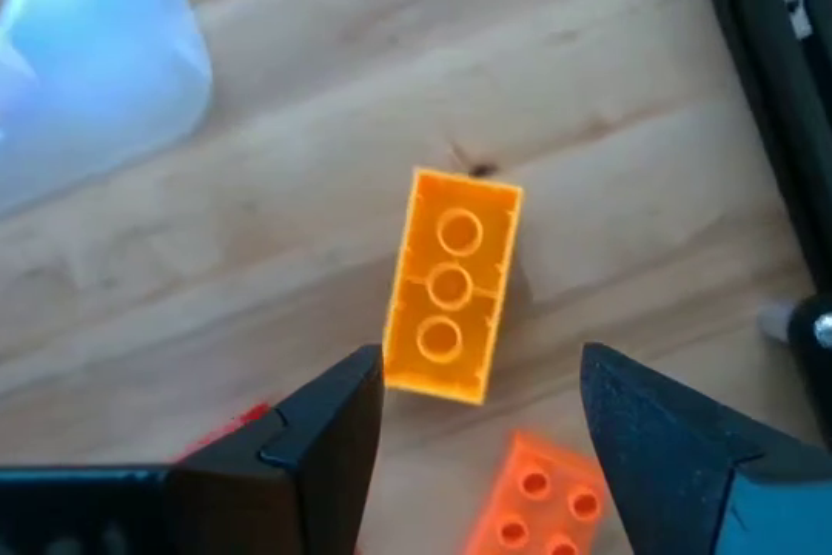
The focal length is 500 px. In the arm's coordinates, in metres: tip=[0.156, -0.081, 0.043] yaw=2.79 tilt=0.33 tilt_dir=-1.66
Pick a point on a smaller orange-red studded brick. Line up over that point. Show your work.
Smaller orange-red studded brick: at (540, 491)
Where the gripper would land: (489, 337)
Gap right in the picture: about 0.016 m
Gap up in the picture: about -0.047 m
Picture right, in the arm's axes = (cos(yaw), sin(yaw)) = (cos(2.79), sin(2.79)) = (-0.939, 0.344)
Picture up, in the arm's axes = (-sin(yaw), cos(yaw)) = (-0.344, -0.939)
Move = gap right * picture right + gap up * picture up = 0.016 * (-0.939, 0.344) + (-0.047) * (-0.344, -0.939) = (0.001, 0.050) m
New position = tip + move = (0.156, -0.081) + (0.001, 0.050) = (0.157, -0.031) m
Distance to move = sqrt(0.001^2 + 0.050^2) = 0.050 m
Lined up before the move (within 0.02 m)? 0.050 >= 0.02, so no
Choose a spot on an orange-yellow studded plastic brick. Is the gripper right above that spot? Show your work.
Orange-yellow studded plastic brick: at (452, 287)
Where the gripper would land: (489, 337)
Gap right in the picture: about -0.011 m
Gap up in the picture: about 0.014 m
Picture right, in the arm's axes = (cos(yaw), sin(yaw)) = (cos(2.79), sin(2.79)) = (-0.939, 0.344)
Picture up, in the arm's axes = (-sin(yaw), cos(yaw)) = (-0.344, -0.939)
Move = gap right * picture right + gap up * picture up = -0.011 * (-0.939, 0.344) + 0.014 * (-0.344, -0.939) = (0.006, -0.017) m
New position = tip + move = (0.156, -0.081) + (0.006, -0.017) = (0.162, -0.098) m
Distance to move = sqrt(0.006^2 + (-0.017)^2) = 0.018 m
Lined up (within 0.02 m)? 0.018 < 0.02, so yes
